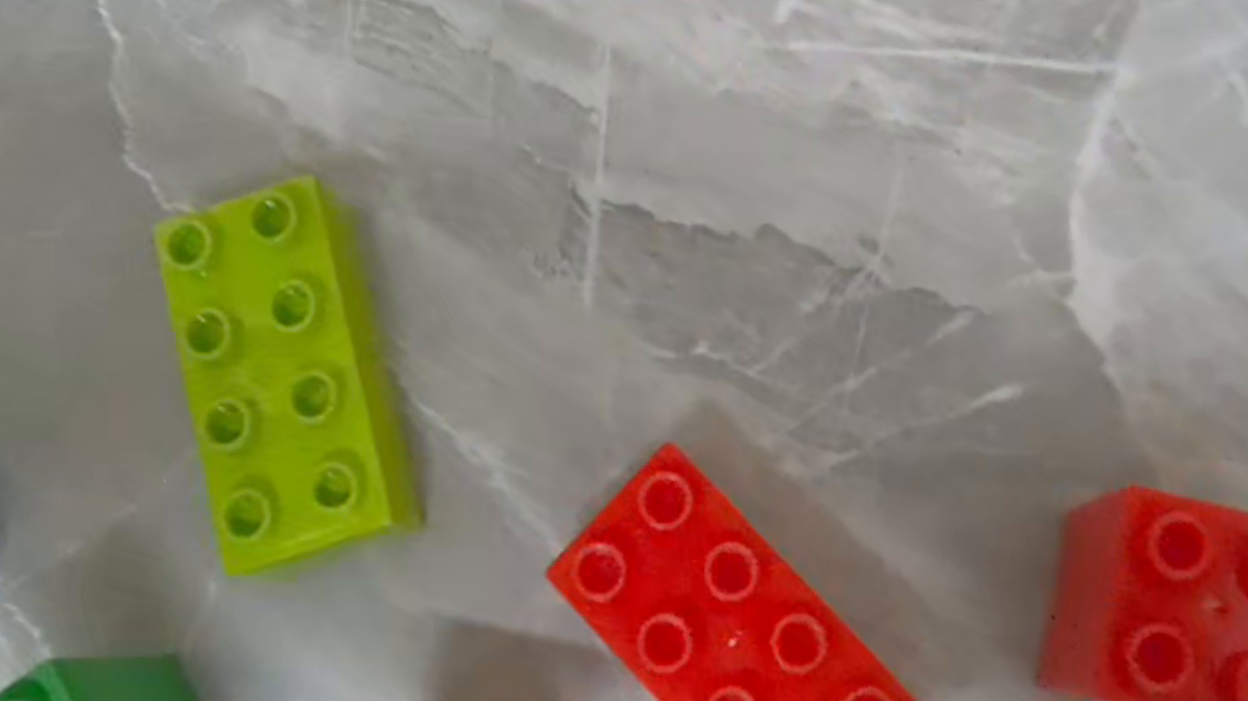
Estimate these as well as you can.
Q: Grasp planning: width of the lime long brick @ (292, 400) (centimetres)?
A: 3.6 centimetres.
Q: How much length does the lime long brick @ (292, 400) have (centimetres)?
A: 6.2 centimetres.
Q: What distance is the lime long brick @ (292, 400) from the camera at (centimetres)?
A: 20.3 centimetres.
